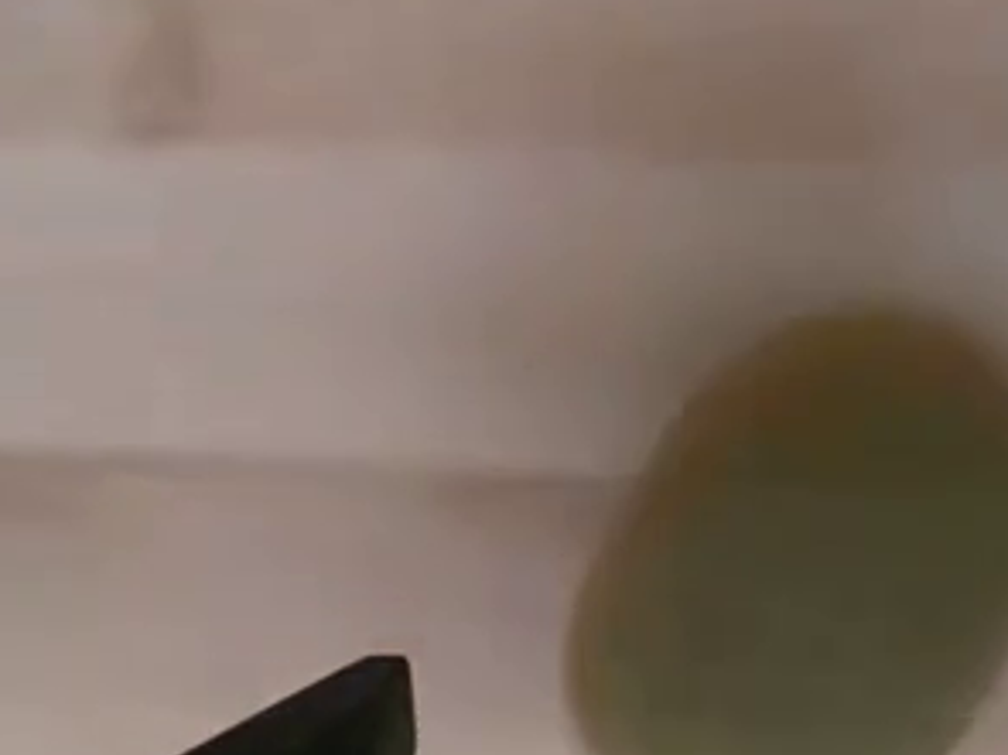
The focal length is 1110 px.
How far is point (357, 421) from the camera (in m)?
0.168
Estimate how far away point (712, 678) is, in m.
0.176
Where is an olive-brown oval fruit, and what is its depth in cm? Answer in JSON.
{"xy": [818, 568], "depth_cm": 16.9}
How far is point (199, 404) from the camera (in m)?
0.170
